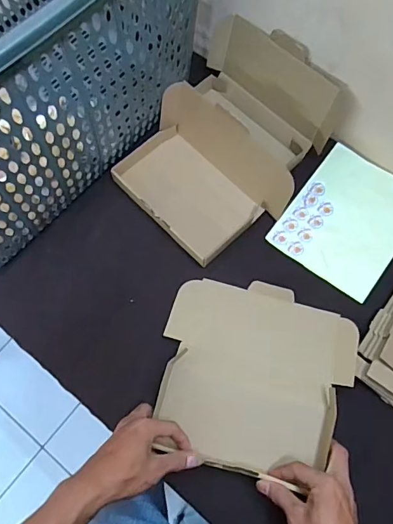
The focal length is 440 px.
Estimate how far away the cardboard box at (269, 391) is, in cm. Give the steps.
Opposite edges: (161, 381), (354, 381)
Real size ~ 24.6 cm
Apparent size = 354 - 161 = 193 px
Distance = focal length * real size / apparent size = 440 * 24.6 / 193 = 56.1 cm
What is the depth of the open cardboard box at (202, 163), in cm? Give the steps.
Opposite edges: (162, 97), (282, 212)
Real size ~ 23.9 cm
Apparent size = sqrt((282 - 162)**2 + (212 - 97)**2) = 166 px
Distance = focal length * real size / apparent size = 440 * 23.9 / 166 = 63.3 cm
